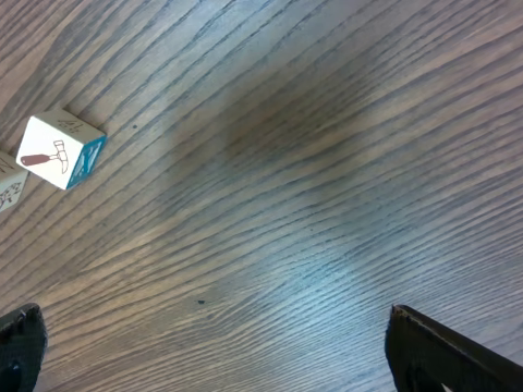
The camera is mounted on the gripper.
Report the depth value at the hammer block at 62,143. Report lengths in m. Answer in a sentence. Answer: Looking through the camera, the hammer block at 62,143 is about 0.179m away.
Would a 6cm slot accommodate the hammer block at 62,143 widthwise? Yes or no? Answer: yes
